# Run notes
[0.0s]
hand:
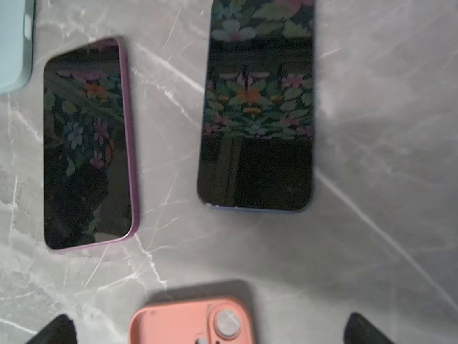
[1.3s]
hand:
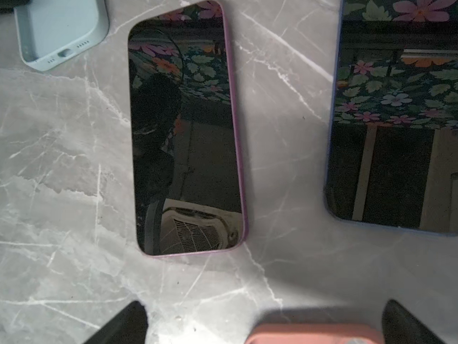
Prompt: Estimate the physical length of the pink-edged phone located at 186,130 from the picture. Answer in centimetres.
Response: 15 cm

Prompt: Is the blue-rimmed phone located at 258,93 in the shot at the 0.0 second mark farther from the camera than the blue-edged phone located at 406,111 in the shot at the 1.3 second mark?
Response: Yes

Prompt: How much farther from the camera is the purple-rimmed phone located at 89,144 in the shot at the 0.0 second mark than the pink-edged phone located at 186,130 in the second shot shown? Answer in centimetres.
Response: 5 cm

